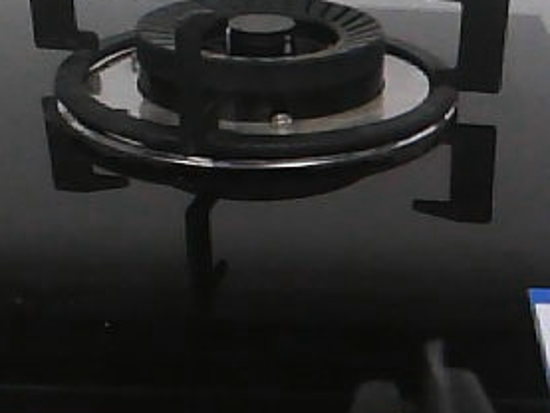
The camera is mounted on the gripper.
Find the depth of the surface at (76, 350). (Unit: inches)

10.8 inches

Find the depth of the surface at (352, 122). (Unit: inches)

15.9 inches

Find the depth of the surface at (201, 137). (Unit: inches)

14.9 inches

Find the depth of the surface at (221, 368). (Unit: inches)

10.4 inches

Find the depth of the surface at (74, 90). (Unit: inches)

16.7 inches

